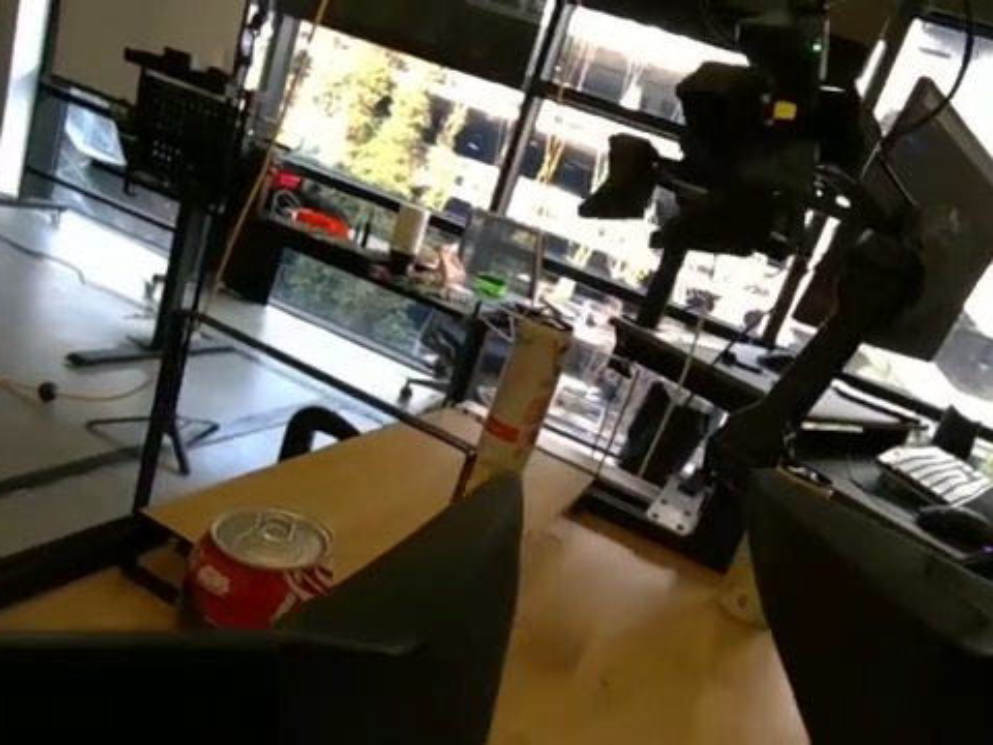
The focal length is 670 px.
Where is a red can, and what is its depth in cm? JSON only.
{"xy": [259, 559], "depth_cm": 29.1}
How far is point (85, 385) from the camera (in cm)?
248.6
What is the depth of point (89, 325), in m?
2.97
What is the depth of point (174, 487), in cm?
214.7
